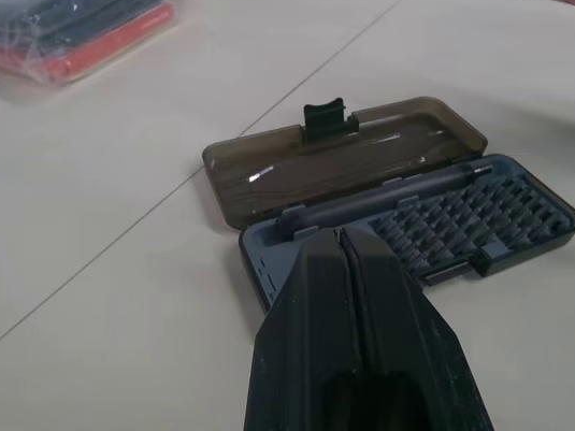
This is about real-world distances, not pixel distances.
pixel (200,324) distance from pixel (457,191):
0.175 m
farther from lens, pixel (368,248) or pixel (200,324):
pixel (200,324)
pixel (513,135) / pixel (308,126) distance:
0.165 m
